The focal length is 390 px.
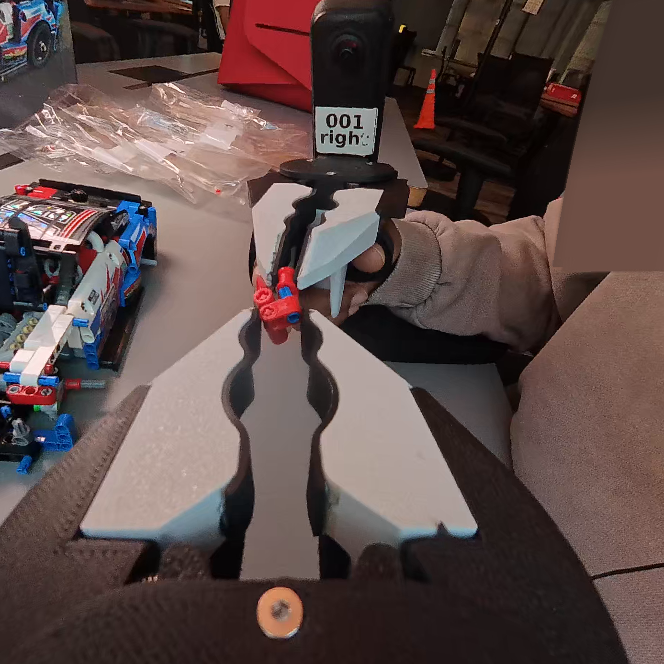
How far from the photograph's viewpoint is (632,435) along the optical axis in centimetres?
22.2

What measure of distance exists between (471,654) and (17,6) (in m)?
0.724

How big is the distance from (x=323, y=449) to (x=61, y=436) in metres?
0.185

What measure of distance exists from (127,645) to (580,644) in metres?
0.058

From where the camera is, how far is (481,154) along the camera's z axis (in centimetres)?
100.3

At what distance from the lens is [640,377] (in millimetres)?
232

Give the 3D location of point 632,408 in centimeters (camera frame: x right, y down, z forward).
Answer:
(15.7, 4.1, 22.7)

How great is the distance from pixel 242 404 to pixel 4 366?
0.518ft

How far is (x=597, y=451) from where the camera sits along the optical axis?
0.766ft

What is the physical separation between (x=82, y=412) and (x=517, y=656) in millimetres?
244

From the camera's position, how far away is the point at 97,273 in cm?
25.1

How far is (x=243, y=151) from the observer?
496 millimetres

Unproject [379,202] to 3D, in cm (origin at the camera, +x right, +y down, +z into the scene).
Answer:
(2.2, -6.5, 20.4)

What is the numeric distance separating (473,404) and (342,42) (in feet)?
0.869

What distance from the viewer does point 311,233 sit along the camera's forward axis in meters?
0.161

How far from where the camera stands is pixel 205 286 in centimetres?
35.3

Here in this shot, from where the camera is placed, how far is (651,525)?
193mm

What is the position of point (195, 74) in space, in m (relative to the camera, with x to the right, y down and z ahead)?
(-0.378, -0.695, 1.031)
